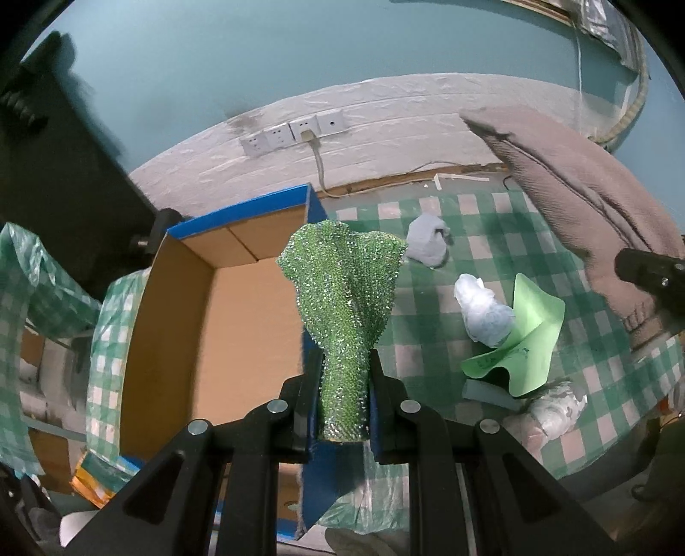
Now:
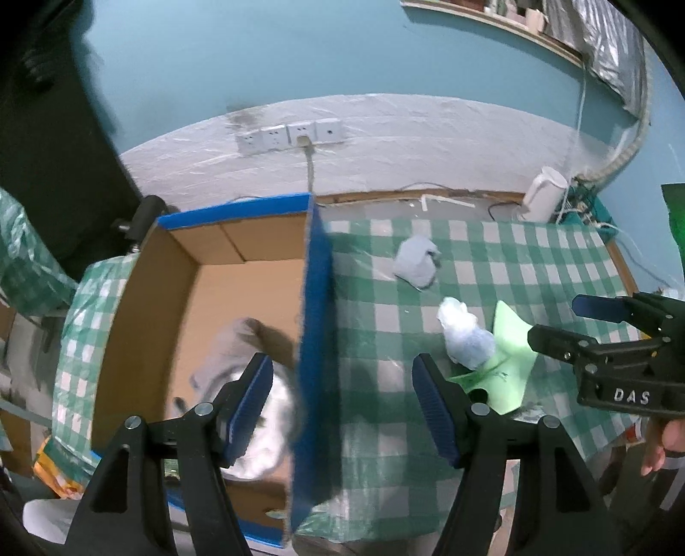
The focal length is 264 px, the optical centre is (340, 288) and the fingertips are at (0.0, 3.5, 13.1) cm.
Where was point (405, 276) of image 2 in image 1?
[416, 256]
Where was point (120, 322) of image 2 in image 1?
[139, 333]
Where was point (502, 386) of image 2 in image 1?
[524, 363]
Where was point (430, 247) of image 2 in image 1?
[438, 224]
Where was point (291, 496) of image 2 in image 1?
[302, 487]
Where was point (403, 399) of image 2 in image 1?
[422, 383]
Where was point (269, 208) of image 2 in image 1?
[270, 204]
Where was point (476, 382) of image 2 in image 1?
[497, 361]
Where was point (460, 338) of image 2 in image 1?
[478, 315]
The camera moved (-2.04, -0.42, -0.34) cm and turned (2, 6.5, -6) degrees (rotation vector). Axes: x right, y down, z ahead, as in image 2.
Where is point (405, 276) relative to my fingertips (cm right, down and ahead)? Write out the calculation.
Match in image 1: (416, 256)
Lens distortion: too large to triangulate
Depth ≈ 31.8 cm
Right of the camera = (x - centre x) × depth / focal length = (405 - 340) × 31.8 / 264 = 7.8 cm
Down from the camera = (y - centre y) × depth / focal length = (276 - 288) × 31.8 / 264 = -1.4 cm
Offset = (right, down, depth) - fingertips = (7.8, -1.4, 31.8) - (0.0, 3.5, 13.1) = (7.8, -4.9, 18.7) cm
Would closing now pinch that exact spot? no
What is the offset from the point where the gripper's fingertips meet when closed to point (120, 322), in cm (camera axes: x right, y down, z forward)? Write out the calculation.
Match in image 1: (139, 333)
Lens distortion: too large to triangulate
Depth ≈ 22.0 cm
Right of the camera ≈ -25.0 cm
Down from the camera ≈ 3.9 cm
Offset = (right, down, depth) - fingertips = (-25.0, 3.9, 22.0) - (0.0, 3.5, 13.1) = (-25.0, 0.4, 8.9) cm
Would closing now pinch that exact spot? no
